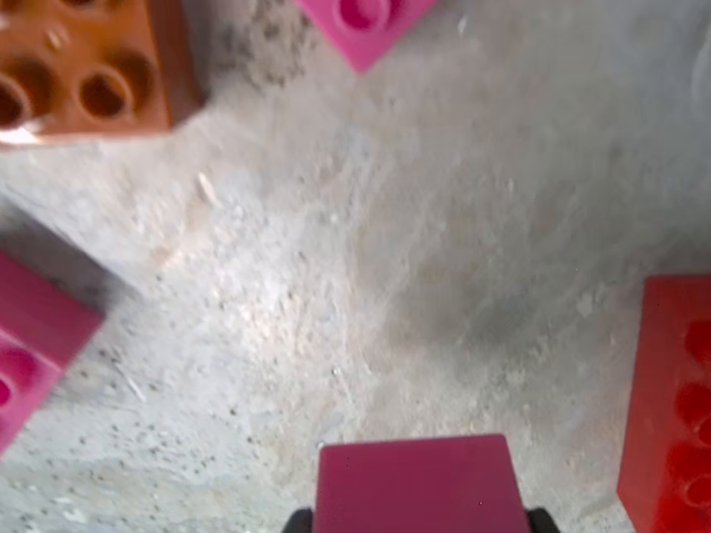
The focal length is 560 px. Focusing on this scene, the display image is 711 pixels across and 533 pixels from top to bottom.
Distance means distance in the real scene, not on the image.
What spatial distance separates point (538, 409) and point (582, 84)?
77 millimetres

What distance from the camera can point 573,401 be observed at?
14.2 centimetres

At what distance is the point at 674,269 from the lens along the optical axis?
0.127m

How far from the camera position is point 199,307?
13.3cm

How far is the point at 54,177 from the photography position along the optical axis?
121 mm

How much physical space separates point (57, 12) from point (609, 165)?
0.107 meters

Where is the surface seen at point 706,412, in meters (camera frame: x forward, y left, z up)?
(0.117, -0.077, -0.029)

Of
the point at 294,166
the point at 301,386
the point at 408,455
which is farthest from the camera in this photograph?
the point at 301,386

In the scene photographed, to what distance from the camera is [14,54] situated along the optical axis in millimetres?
93

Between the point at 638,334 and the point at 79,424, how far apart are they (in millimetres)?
137

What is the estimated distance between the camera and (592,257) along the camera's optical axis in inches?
4.97

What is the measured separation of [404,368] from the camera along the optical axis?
13.9cm

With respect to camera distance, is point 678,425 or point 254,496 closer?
point 678,425

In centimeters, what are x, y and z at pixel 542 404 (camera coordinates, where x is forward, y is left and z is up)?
(14.3, -4.9, -3.3)

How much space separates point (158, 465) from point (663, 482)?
0.123 m

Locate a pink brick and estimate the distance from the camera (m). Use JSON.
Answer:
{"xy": [415, 478], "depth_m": 0.093}

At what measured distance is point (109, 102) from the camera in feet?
0.312
